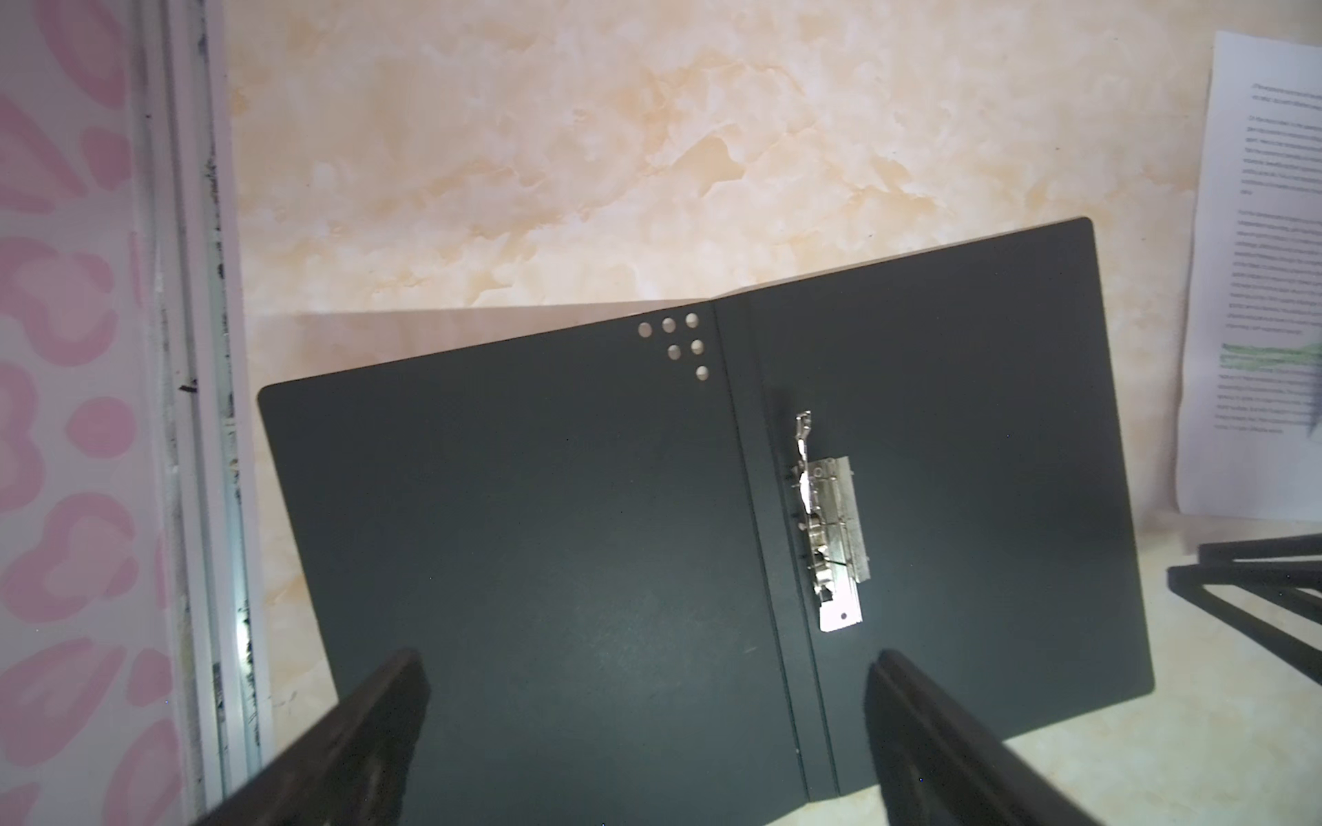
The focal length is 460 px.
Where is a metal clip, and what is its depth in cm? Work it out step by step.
Location: (837, 555)
Opposite edges: (809, 411), (848, 625)
Span in the image = sqrt((848 - 809)^2 + (625 - 411)^2) = 218 px
Actual span ≈ 13.0 cm
Distance = focal length * actual span / span in the image = 460 * 13.0 / 218 = 27.4 cm
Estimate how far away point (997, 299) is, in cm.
29.3
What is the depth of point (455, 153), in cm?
26.1
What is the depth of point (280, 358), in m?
0.26
